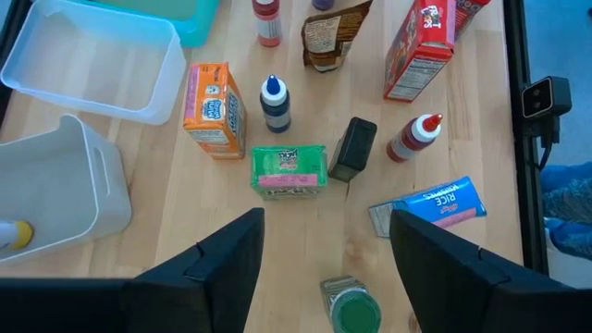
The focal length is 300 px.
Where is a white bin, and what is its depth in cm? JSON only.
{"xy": [62, 179], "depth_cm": 39.1}
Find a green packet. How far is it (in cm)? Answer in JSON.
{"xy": [289, 171], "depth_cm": 27.5}
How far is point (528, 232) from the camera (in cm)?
39.0
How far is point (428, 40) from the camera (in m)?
0.31
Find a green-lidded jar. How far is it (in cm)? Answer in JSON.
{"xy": [352, 308], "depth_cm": 26.6}
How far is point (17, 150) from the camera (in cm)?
35.8
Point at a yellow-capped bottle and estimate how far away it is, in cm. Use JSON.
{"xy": [15, 229], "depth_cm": 35.0}
